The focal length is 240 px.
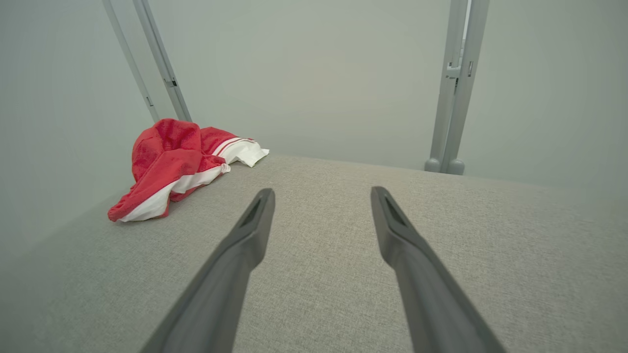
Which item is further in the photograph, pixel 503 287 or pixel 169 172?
pixel 169 172

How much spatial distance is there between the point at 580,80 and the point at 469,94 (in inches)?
8.02

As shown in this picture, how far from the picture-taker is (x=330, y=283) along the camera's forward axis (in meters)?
0.235

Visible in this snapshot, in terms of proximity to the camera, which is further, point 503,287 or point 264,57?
point 264,57

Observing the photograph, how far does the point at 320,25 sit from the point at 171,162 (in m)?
0.500

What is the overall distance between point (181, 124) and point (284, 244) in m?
0.323

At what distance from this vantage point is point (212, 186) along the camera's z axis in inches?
16.84

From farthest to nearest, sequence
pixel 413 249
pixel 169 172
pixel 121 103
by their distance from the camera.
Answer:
pixel 121 103
pixel 169 172
pixel 413 249

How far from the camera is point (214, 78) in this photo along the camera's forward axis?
2.730ft

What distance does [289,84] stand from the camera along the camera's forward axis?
0.730 meters

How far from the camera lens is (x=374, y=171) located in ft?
1.377

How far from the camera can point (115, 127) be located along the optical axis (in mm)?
741

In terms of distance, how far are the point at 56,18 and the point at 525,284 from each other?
1.069 m

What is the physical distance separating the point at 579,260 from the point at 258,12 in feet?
2.669

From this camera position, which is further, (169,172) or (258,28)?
(258,28)

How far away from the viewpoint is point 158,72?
0.872m

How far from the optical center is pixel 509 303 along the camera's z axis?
0.660 ft

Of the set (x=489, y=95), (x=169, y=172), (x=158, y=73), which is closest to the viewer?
(x=169, y=172)

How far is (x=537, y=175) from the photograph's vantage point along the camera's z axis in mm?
573

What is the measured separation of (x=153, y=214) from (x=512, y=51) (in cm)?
74.9

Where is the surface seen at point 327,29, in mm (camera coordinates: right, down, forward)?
(38, -375, 617)

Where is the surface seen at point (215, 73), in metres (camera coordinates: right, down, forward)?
(-0.334, -0.348, 0.821)

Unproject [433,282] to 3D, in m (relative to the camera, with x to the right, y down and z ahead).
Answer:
(0.033, 0.030, 0.065)
